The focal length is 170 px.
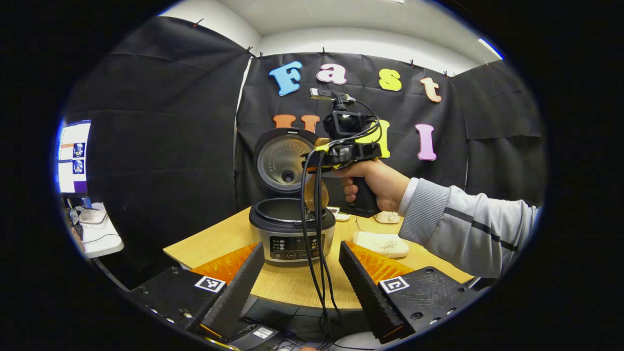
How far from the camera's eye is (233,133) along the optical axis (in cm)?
103.8

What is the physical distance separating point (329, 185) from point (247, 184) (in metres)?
0.568

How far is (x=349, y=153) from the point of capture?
228mm

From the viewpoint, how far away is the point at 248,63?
3.255 feet

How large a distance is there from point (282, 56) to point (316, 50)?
0.953ft

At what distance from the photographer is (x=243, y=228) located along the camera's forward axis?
0.545 m

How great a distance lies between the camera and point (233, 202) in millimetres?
1101

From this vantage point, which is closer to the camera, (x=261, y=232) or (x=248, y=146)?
(x=261, y=232)

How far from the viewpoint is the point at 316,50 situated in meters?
0.986

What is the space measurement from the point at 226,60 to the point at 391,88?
48.04 inches

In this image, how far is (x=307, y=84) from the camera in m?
0.999

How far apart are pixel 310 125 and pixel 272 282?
97.4 centimetres

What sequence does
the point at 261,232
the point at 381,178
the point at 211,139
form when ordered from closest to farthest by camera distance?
the point at 381,178, the point at 261,232, the point at 211,139

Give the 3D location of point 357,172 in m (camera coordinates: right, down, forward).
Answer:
(0.073, -0.006, 0.258)

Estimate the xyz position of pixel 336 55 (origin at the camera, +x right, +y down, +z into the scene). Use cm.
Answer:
(20.2, -107.7, 94.8)

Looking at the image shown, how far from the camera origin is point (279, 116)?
103.2 centimetres

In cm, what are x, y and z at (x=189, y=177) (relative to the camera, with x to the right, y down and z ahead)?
(-72.8, 1.6, 77.8)

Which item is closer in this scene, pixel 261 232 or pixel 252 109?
pixel 261 232

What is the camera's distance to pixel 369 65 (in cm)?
91.0

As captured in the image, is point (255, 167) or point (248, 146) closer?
point (255, 167)

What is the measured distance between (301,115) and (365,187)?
0.909 meters

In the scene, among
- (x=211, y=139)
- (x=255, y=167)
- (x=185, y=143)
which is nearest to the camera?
(x=255, y=167)

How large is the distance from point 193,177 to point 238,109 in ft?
2.111
